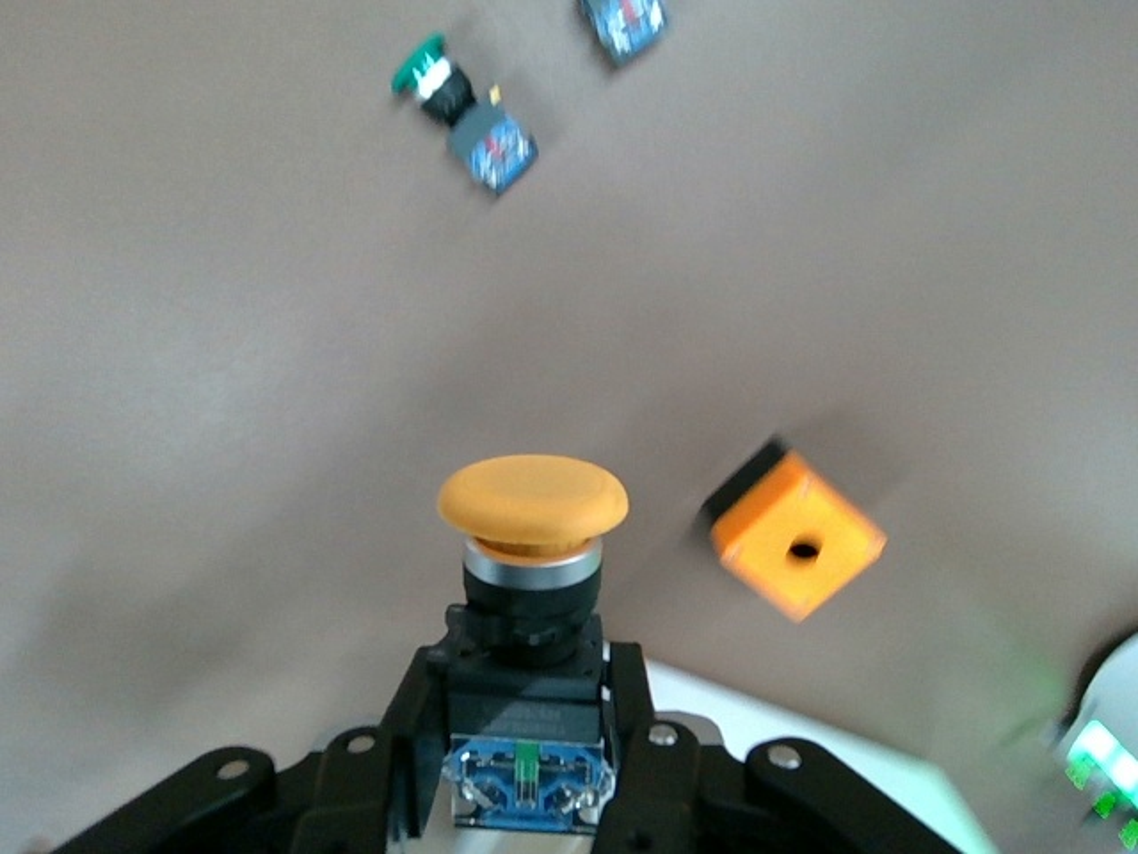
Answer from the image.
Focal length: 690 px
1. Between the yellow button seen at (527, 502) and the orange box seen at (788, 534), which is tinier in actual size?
the yellow button
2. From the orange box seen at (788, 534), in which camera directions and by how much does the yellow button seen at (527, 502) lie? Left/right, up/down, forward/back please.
left by 14.3 cm, up by 5.1 cm, back by 28.9 cm
